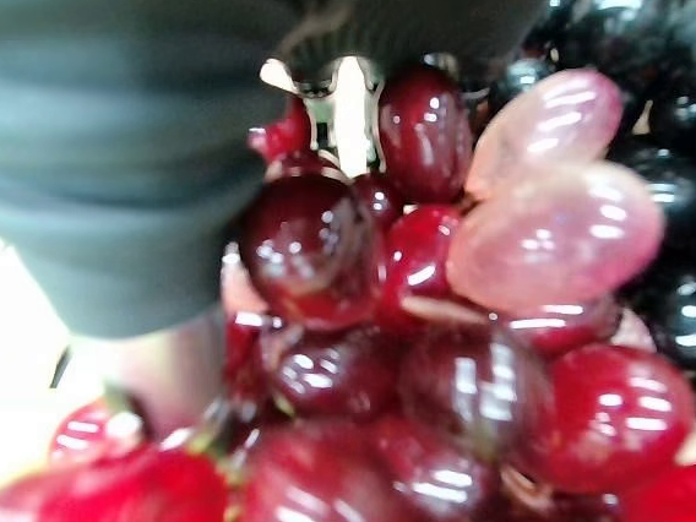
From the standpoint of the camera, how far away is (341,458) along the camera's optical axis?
6.5 cm

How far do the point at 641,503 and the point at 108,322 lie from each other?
3.69 inches

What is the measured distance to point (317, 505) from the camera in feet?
0.207

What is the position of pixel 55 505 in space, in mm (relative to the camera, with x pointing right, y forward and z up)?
(-52, 65, -43)

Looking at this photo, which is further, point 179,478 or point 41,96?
point 179,478

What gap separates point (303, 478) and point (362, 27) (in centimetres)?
8.0

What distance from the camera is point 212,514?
7.3 cm

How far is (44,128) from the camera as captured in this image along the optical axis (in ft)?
0.163

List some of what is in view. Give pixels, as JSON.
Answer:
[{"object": "red grapes", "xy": [449, 330]}]

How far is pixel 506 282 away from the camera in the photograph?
6.8 centimetres

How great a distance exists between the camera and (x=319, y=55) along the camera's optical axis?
81 mm

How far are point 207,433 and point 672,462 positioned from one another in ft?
0.271

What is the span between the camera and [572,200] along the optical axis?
6.2 cm

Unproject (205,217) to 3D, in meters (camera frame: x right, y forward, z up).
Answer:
(-0.022, 0.059, 0.007)

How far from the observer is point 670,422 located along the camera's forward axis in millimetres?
61
